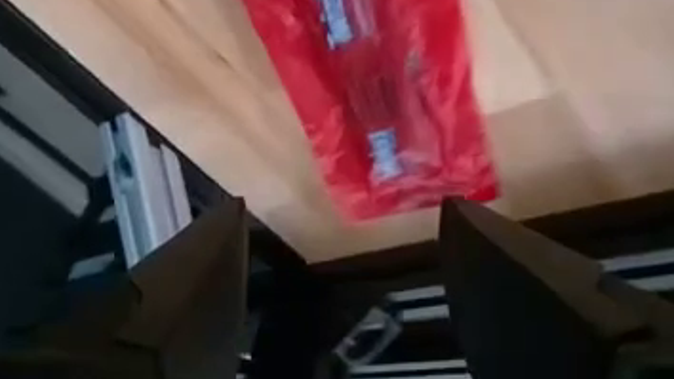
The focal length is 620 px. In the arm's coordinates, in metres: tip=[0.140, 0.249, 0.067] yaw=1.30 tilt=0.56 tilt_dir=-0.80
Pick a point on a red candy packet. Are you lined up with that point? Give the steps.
Red candy packet: at (364, 56)
Going straight down, the gripper lands at: (419, 5)
Gap right in the image: about -0.012 m
Gap up in the image: about -0.017 m
Image right, in the arm's axes = (cos(yaw), sin(yaw)) = (cos(1.30), sin(1.30)) = (0.267, 0.964)
Image up, in the arm's axes = (-sin(yaw), cos(yaw)) = (-0.964, 0.267)
Move = gap right * image right + gap up * image up = -0.012 * (0.267, 0.964) + (-0.017) * (-0.964, 0.267) = (0.013, -0.016) m
New position = tip + move = (0.140, 0.249) + (0.013, -0.016) = (0.153, 0.233) m
Distance to move = sqrt(0.013^2 + (-0.016)^2) = 0.021 m
Lined up (within 0.02 m)? 0.021 >= 0.02, so no
